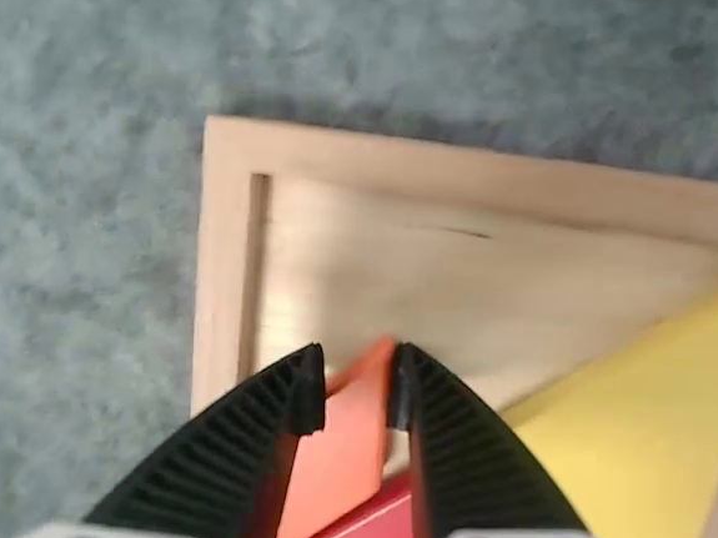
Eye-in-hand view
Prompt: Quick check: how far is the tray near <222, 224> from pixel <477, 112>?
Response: 6.2 centimeters

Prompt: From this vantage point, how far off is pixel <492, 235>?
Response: 12.7 centimeters

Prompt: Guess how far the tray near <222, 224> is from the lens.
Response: 13.1 centimeters

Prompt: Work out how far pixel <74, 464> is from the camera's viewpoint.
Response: 17.1 centimeters

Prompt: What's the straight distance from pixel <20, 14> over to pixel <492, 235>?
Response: 11.9 centimeters

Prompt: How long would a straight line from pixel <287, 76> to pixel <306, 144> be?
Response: 1.6 centimeters

